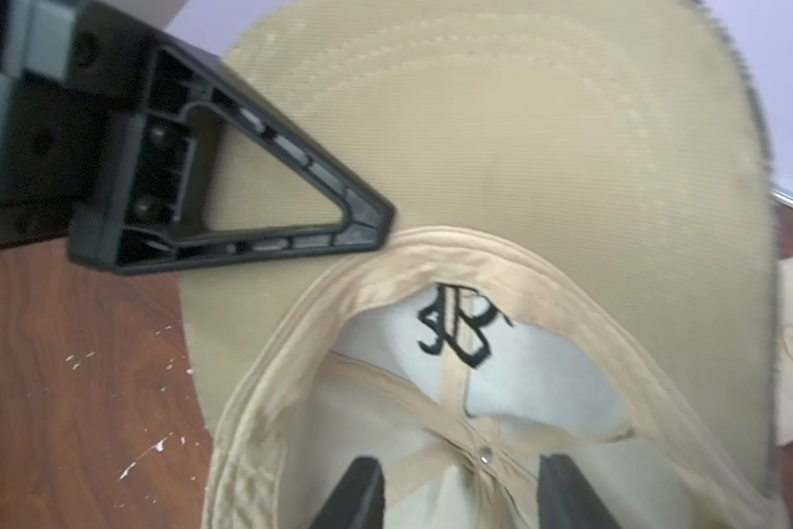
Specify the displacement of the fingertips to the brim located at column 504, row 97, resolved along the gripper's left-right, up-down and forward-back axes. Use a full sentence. The gripper-frame move from the fingertips to the brim located at column 504, row 97 is 0.7 in right, 2.6 in up and 2.4 in forward.
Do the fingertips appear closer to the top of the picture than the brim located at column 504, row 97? No.
